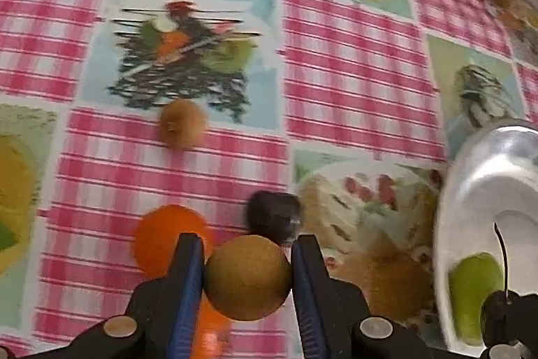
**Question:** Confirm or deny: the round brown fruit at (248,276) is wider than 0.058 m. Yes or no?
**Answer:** no

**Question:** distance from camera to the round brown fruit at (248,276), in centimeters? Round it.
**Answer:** Its depth is about 11 cm.

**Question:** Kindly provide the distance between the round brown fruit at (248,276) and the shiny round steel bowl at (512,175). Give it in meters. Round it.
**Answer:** I get 0.27 m.

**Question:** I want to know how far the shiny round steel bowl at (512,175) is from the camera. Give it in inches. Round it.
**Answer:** I'd estimate 11 in.

